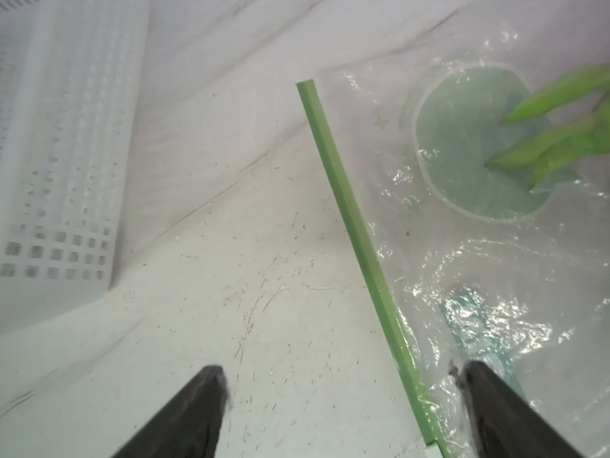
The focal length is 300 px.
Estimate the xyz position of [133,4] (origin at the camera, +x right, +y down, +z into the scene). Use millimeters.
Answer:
(-151, -188, 276)

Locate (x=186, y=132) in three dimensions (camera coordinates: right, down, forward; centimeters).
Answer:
(-10.2, -8.0, 27.5)

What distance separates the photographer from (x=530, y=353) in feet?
0.581

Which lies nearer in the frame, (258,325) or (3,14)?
(258,325)

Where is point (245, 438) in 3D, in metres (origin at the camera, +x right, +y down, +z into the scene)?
(-0.038, 0.132, 0.218)

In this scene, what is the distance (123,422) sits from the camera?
0.804 feet

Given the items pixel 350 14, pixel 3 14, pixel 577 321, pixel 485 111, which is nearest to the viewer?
pixel 577 321

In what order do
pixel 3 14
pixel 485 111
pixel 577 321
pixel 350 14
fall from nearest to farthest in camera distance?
pixel 577 321
pixel 485 111
pixel 350 14
pixel 3 14

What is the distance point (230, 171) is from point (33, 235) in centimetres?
12.3

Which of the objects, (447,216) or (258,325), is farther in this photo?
(258,325)

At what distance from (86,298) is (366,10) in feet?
1.014

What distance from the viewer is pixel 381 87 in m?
0.233

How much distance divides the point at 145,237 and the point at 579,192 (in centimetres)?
32.9

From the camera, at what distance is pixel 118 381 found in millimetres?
252

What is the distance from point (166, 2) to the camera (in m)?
0.312

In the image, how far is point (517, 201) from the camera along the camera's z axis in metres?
0.192

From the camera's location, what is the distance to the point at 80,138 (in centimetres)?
21.3

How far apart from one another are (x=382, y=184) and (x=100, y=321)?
245mm

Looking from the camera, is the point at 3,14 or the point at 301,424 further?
the point at 3,14

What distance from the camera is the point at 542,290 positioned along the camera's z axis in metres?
0.180

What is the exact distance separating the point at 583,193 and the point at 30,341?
436mm

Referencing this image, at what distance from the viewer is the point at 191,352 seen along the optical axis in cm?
23.9

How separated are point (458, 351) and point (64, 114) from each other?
0.924 feet
